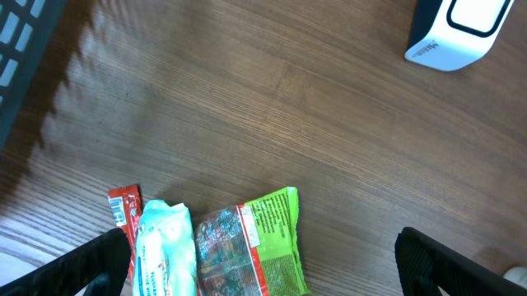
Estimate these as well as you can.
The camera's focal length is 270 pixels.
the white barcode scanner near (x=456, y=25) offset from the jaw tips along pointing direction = 28.4 centimeters
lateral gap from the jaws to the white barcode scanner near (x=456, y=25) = right by 23.4 centimeters
